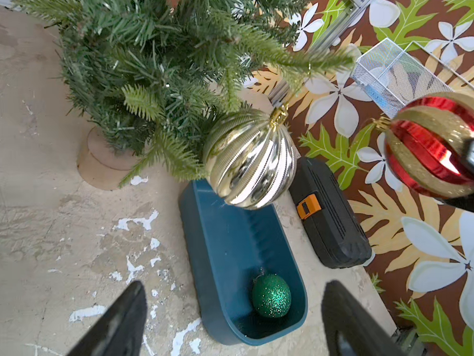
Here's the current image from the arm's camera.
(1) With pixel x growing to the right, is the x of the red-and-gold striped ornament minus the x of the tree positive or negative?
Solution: Positive.
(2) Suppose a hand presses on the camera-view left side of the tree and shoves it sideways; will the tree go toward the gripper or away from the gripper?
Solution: Toward the gripper.
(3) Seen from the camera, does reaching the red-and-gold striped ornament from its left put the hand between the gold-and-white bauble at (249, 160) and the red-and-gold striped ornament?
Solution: Yes.
